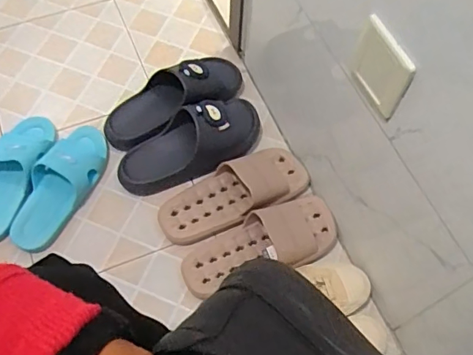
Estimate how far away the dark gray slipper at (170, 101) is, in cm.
92.3
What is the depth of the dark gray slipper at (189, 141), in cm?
87.0
